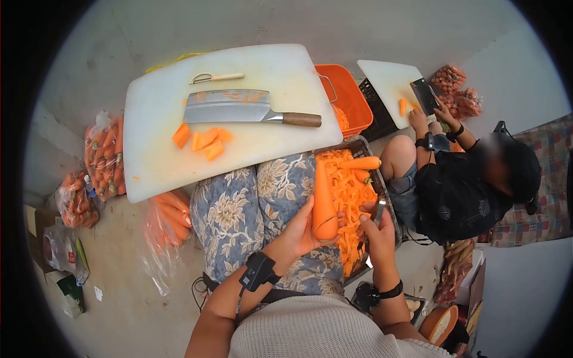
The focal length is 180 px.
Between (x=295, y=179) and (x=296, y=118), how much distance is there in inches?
5.42

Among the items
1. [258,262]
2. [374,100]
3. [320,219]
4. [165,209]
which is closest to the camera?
[258,262]

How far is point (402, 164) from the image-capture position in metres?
0.609

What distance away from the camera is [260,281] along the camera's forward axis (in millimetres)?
275

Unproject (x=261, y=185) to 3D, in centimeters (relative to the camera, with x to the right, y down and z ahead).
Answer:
(-9.8, -0.9, 43.3)

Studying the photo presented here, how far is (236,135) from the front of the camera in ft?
1.192

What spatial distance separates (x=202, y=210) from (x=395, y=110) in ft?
2.551

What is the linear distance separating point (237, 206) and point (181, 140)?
0.618 feet

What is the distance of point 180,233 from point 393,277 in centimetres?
67.8

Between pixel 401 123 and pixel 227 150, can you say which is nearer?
pixel 227 150

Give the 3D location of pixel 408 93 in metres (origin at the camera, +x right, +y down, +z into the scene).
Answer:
(0.500, -0.454, 0.673)

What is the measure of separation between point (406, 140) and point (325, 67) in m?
0.432

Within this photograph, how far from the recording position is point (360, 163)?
675 millimetres

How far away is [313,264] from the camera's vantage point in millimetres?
388

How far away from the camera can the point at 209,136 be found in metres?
0.341

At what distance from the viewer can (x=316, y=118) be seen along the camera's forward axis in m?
0.399

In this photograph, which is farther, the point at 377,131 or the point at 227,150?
the point at 377,131

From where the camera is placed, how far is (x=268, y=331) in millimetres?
231

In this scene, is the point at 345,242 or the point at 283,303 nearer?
the point at 283,303

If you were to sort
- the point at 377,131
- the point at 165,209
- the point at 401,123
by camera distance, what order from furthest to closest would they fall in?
the point at 377,131
the point at 401,123
the point at 165,209

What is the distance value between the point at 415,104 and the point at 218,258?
3.129 ft

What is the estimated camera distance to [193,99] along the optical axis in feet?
1.103

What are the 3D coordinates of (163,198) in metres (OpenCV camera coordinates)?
(-0.531, 0.032, 0.552)
